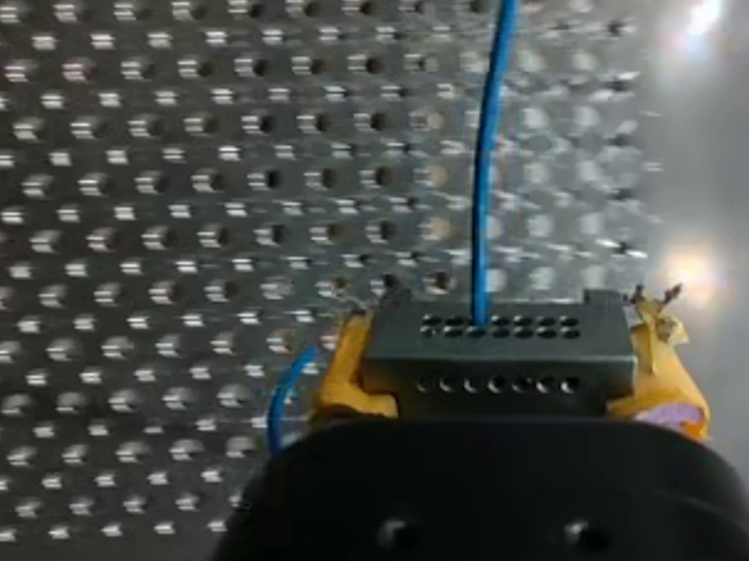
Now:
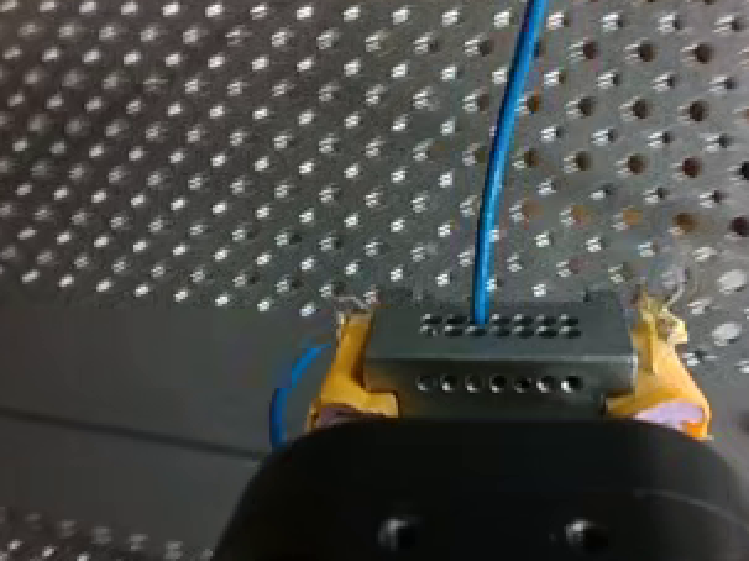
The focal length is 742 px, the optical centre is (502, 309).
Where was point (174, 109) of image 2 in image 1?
out of view
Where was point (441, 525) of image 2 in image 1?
on the gripper
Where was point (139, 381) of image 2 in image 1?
out of view
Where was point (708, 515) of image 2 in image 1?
on the gripper
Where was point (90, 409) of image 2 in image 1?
out of view
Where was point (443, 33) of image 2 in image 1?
out of view
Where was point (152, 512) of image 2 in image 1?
out of view
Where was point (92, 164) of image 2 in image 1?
out of view
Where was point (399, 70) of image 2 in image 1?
out of view
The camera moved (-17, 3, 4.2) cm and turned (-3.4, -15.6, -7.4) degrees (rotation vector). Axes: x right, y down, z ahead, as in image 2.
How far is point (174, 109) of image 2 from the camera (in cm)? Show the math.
Match in image 1: out of view, so can't triangulate
Depth: about 32.9 cm
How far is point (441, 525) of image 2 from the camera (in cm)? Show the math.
Match in image 1: it moves with the camera, so can't triangulate
Depth: about 7.6 cm
